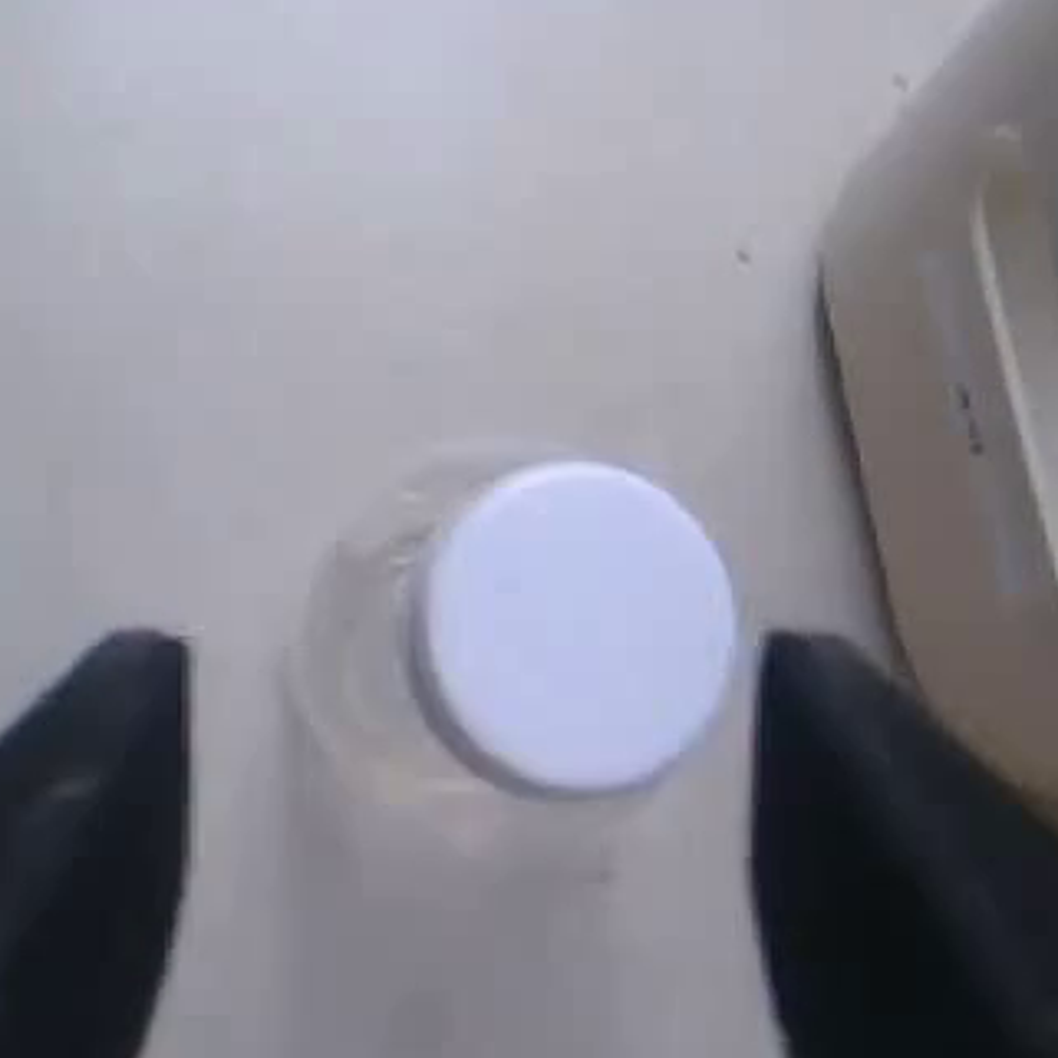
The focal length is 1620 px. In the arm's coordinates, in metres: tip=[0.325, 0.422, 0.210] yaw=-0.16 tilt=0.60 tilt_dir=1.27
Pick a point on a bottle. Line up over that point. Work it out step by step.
Bottle: at (512, 654)
Where the gripper would land: (417, 731)
Gap right in the image ≈ 0.011 m
Gap up in the image ≈ 0.009 m
Image right, in the arm's axes = (cos(yaw), sin(yaw)) = (cos(-0.16), sin(-0.16)) = (0.987, -0.159)
Image up, in the arm's axes = (-sin(yaw), cos(yaw)) = (0.159, 0.987)
Move = gap right × image right + gap up × image up = 0.011 × (0.987, -0.159) + 0.009 × (0.159, 0.987) = (0.012, 0.007) m
Goal = tip + move = (0.325, 0.422) + (0.012, 0.007) = (0.337, 0.429) m
Length of the move = √(0.012² + 0.007²) = 0.014 m
Lined up before moving (within 0.02 m)? 0.014 < 0.02, so yes
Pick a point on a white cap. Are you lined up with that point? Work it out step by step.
White cap: at (578, 611)
Where the gripper would land: (417, 731)
Gap right in the image ≈ 0.018 m
Gap up in the image ≈ 0.014 m
Image right, in the arm's axes = (cos(yaw), sin(yaw)) = (cos(-0.16), sin(-0.16)) = (0.987, -0.159)
Image up, in the arm's axes = (-sin(yaw), cos(yaw)) = (0.159, 0.987)
Move = gap right × image right + gap up × image up = 0.018 × (0.987, -0.159) + 0.014 × (0.159, 0.987) = (0.020, 0.011) m
Goal = tip + move = (0.325, 0.422) + (0.020, 0.011) = (0.345, 0.433) m
Length of the move = √(0.020² + 0.011²) = 0.023 m
Lined up (within 0.02 m)? 0.023 ≥ 0.02, so no
